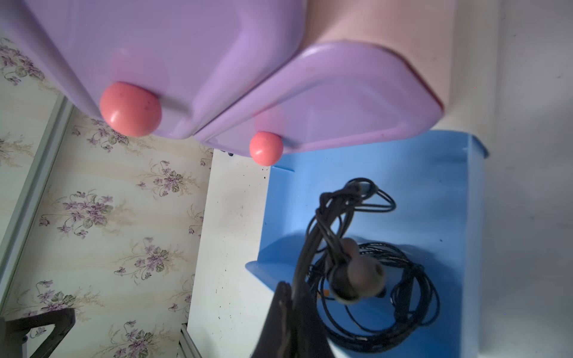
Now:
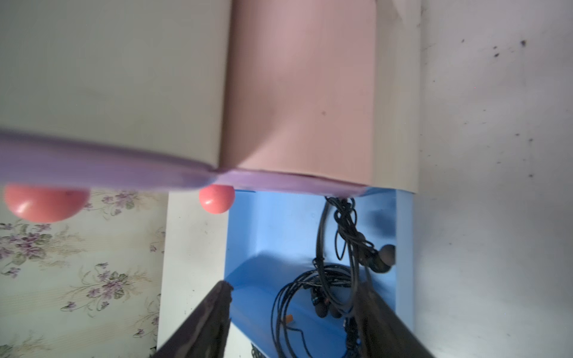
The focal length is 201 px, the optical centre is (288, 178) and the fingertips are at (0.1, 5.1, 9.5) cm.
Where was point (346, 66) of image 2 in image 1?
out of view
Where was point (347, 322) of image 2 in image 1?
[395, 295]
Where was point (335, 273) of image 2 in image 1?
[382, 251]
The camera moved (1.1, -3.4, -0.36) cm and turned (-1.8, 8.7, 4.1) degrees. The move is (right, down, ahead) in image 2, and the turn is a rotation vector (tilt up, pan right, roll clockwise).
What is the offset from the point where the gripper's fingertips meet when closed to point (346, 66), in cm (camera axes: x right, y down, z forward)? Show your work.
Match in image 1: out of view, so can't triangulate
Estimated depth ≈ 7.9 cm
Right of the camera ≈ 2.3 cm
Down from the camera ≈ -4.1 cm
From the fingertips = (right, down, depth) - fingertips = (2.3, -4.1, 7.9) - (0.1, 5.1, 9.5) = (2.2, -9.2, -1.6) cm
If I closed now, would that point be between the fingertips? no
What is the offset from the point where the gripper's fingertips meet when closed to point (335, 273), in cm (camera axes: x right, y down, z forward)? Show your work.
Match in image 1: (382, 251)
Lens distortion: small
Corrected for the turn = (382, 251) rotated by (1.8, -8.7, -4.1) degrees = (351, 235)
Shift in y = 235 - 273 = -38 px
Pixels from centre = 235 - 178 = 57 px
Depth = (focal length * move down - pixels from centre * move ahead) / shift = (201 * (-3.4) - 57 * (-0.36)) / (-38) = (-683.4 - (-20.52)) / (-38) = -662.88 / (-38) = 17.4 cm
Right of the camera ≈ 4.1 cm
Down from the camera ≈ 7.7 cm
From the fingertips = (right, down, depth) - fingertips = (4.1, 7.7, 17.4) - (0.1, 5.1, 9.5) = (4.0, 2.6, 7.9) cm
If I closed now, would that point be between the fingertips? no
